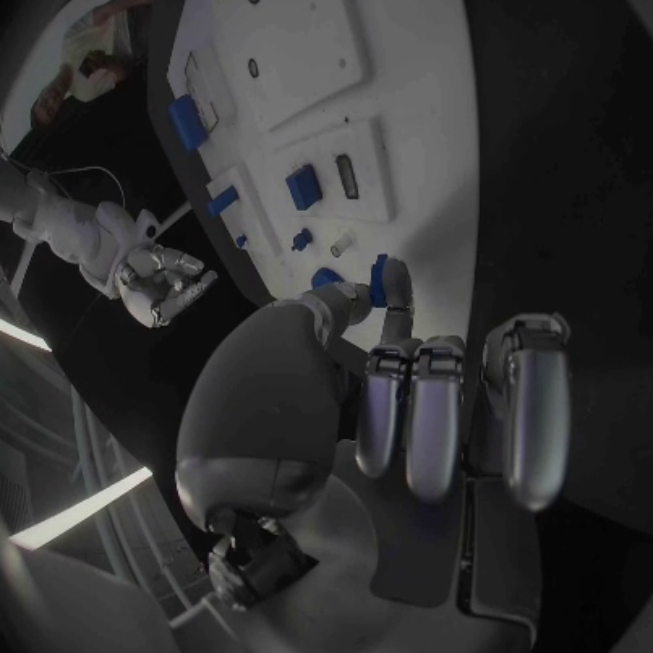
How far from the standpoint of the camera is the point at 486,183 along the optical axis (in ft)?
0.251

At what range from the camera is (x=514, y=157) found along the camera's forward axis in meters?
0.060

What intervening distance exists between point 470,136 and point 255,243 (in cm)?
27.2

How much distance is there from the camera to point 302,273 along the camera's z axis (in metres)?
0.267

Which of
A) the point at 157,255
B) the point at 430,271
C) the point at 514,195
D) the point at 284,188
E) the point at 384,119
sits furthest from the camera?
the point at 157,255

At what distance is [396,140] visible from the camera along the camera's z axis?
0.303 ft

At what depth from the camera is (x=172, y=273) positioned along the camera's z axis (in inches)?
10.91

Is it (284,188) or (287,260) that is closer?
(284,188)

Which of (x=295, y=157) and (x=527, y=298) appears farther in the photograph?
(x=295, y=157)

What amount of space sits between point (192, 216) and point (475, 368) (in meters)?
1.501

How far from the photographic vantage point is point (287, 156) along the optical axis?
145mm

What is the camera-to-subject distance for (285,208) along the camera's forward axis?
19.8 cm

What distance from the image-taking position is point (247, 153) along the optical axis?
194mm

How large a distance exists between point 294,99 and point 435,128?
0.291ft

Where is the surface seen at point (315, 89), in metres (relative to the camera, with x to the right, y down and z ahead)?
(-0.009, -0.106, 0.095)

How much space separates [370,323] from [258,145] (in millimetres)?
181

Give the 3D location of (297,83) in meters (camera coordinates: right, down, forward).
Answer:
(-0.021, -0.115, 0.099)

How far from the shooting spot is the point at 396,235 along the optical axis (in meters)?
0.131

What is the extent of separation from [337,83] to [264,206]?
168 mm

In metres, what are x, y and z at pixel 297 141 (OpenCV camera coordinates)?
(-0.024, -0.111, 0.142)

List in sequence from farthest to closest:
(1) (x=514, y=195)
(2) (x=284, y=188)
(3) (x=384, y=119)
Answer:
1. (2) (x=284, y=188)
2. (3) (x=384, y=119)
3. (1) (x=514, y=195)

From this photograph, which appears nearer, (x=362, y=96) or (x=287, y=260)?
(x=362, y=96)

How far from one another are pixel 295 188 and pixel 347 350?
0.212 m
